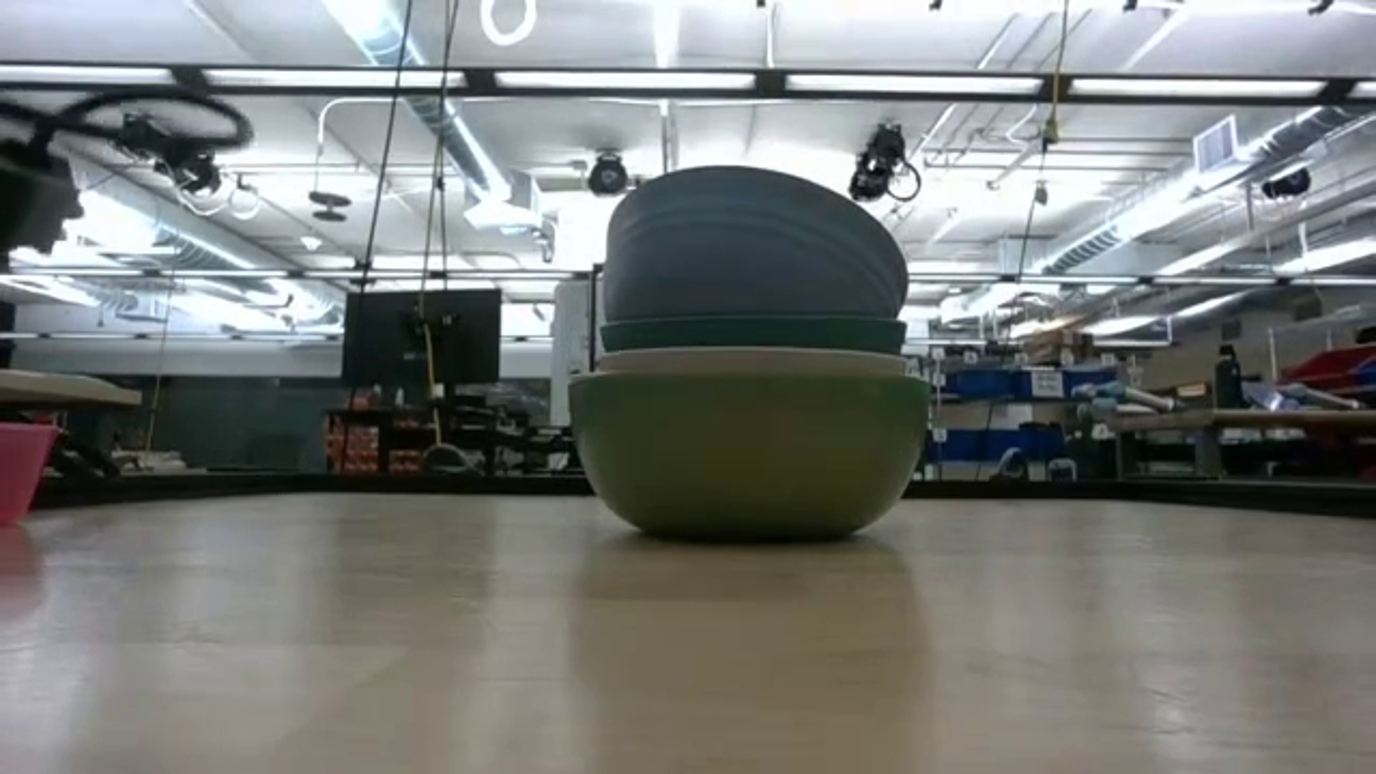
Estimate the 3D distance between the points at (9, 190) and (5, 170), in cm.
0.7
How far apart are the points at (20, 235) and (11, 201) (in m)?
0.015
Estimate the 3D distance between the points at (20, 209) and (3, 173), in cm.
1.4
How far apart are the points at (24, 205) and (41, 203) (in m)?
0.010
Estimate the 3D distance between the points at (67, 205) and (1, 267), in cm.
8.9
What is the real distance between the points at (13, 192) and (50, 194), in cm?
1.7
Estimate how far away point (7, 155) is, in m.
0.290
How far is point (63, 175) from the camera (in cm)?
30.3
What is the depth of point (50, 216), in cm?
28.0
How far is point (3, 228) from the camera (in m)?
0.258
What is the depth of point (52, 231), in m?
0.286
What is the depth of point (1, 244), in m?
0.259
